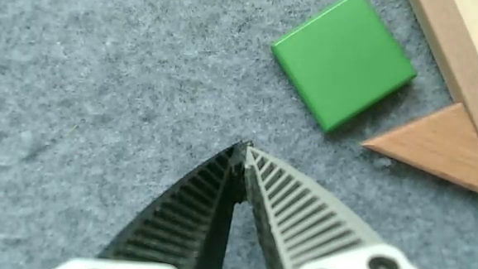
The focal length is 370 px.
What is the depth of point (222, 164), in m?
0.12
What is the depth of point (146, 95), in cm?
13.8
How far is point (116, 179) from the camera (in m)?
0.14
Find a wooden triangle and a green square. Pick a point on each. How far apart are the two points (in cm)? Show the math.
Wooden triangle: at (439, 148), depth ≈ 11.7 cm
Green square: at (343, 62), depth ≈ 12.2 cm
Gap across the image ≈ 4.0 cm
Depth gap = 12.2 − 11.7 = 0.5 cm
Total distance = √(gap across the image² + depth gap²) = √(4.0² + 0.5²) = 4.0 cm
